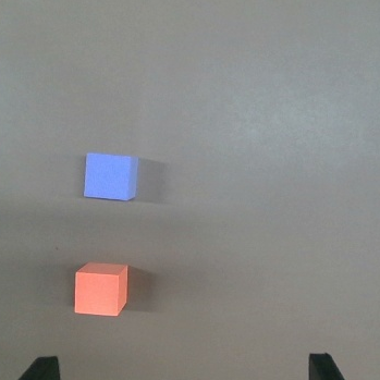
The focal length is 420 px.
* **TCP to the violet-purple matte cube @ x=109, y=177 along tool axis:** 0.42 metres
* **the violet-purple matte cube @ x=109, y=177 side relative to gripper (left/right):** left
